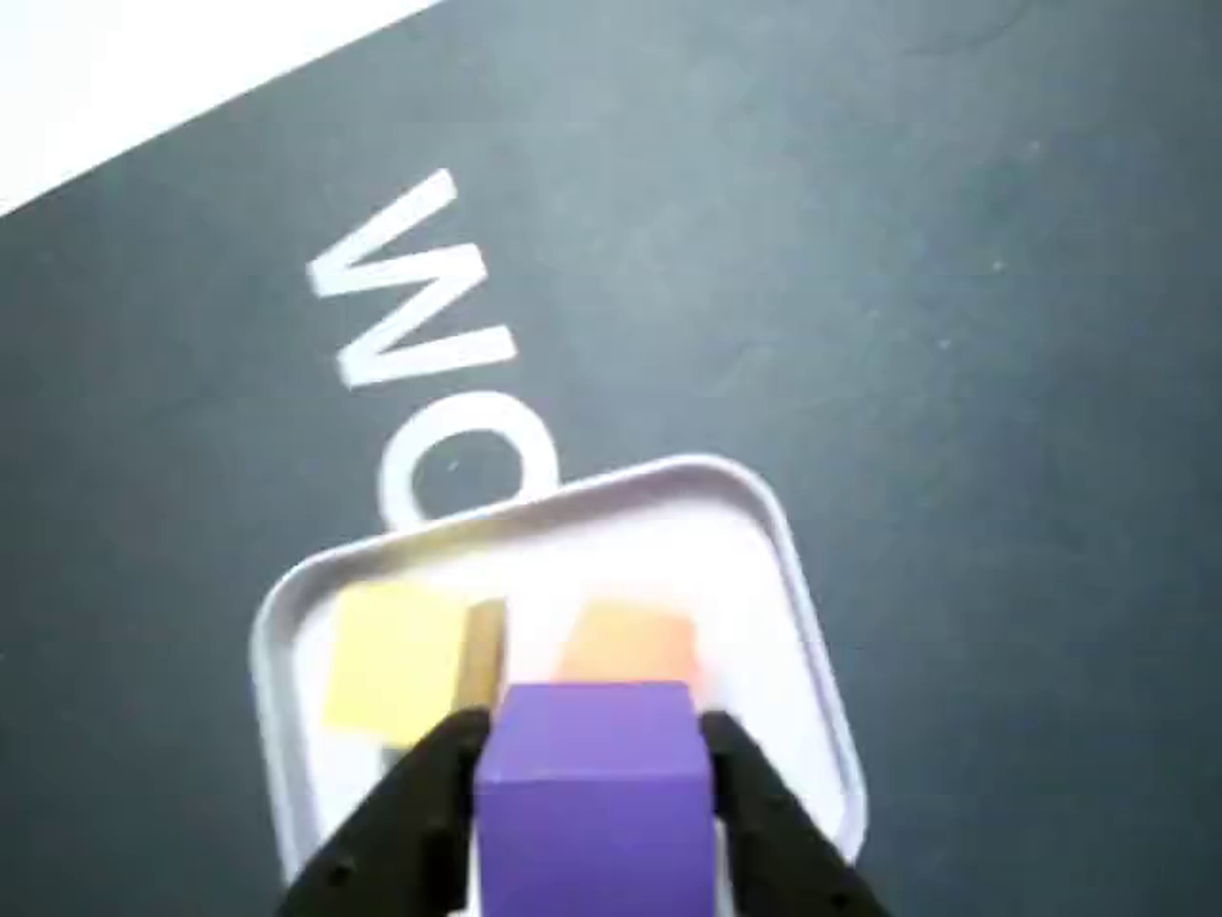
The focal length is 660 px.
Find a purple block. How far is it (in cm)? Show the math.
Pixel: (594, 793)
Endpoints: (474, 798), (715, 798)
Span in the image = 715 - 474 = 241 px
Actual span: about 3.1 cm
Distance = focal length * actual span / span in the image = 660 * 3.1 / 241 = 8.5 cm
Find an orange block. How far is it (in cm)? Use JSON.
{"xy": [631, 639], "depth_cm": 13.6}
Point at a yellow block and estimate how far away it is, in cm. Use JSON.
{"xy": [392, 660], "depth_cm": 12.8}
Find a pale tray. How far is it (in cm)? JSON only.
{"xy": [554, 501], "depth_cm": 14.7}
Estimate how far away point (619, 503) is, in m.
0.151
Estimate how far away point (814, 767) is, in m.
0.139
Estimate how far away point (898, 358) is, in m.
0.149
